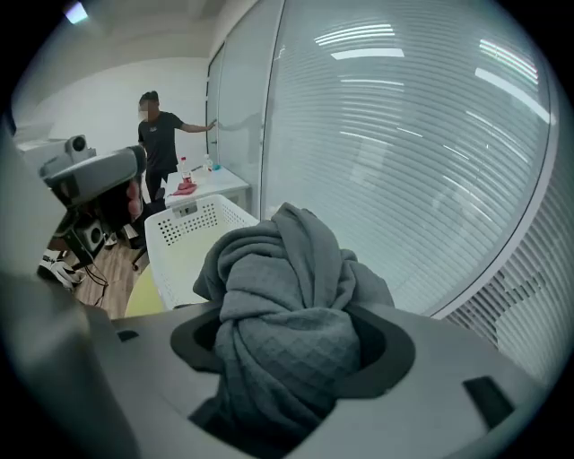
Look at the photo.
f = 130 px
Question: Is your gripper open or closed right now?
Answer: My gripper is partly open, with its jaws around a bundle of grey cloth.

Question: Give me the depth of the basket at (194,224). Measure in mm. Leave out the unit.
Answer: 409

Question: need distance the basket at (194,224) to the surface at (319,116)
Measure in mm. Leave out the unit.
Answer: 603

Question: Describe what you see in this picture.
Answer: A bunched-up grey cloth is between my gripper's jaws, with a white plastic basket and a white table beyond it, a person in dark clothes standing in the background, and a large wall of glass with blinds on the right.

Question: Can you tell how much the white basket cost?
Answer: No, I can't tell the basket's price from this photo.

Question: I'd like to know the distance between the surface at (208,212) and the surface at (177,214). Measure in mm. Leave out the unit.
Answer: 106

